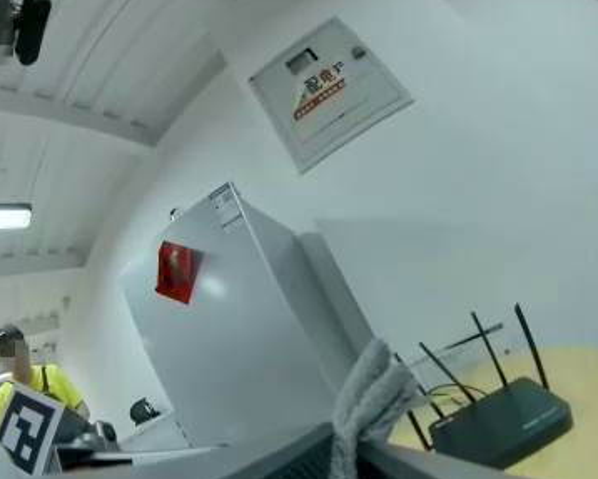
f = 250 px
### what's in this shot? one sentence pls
A tilted indoor view of a grey fridge-like cabinet with a red item on its front, a wall panel with Chinese characters, a black router with several antennas on a yellow surface, and a person in a yellow top at the left edge.

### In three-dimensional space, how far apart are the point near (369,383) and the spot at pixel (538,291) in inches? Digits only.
33.3

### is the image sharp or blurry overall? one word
Blurry

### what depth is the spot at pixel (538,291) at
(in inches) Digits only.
22.0

